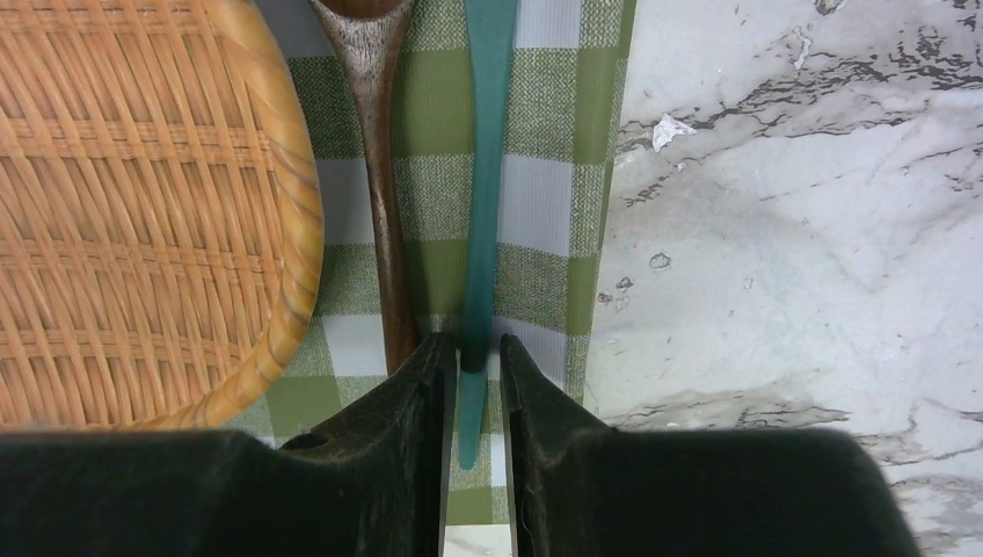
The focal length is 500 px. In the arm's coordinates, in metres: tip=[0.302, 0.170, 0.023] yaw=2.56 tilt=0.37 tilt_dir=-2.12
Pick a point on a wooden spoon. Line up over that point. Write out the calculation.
Wooden spoon: pixel (366, 23)
Where the gripper would land: (476, 345)
Error right in the image: about -0.020 m
Error up in the image: about 0.085 m
Image right, in the arm's axes = (cos(yaw), sin(yaw)) = (cos(2.56), sin(2.56)) = (-0.836, 0.549)
Image up, in the arm's axes = (-sin(yaw), cos(yaw)) = (-0.549, -0.836)
Move = error right * image right + error up * image up = -0.020 * (-0.836, 0.549) + 0.085 * (-0.549, -0.836) = (-0.030, -0.082) m
New position = tip + move = (0.302, 0.170) + (-0.030, -0.082) = (0.272, 0.088) m
Distance to move = sqrt((-0.030)^2 + (-0.082)^2) = 0.087 m
Lined up already (within 0.02 m)? 0.087 >= 0.02, so no
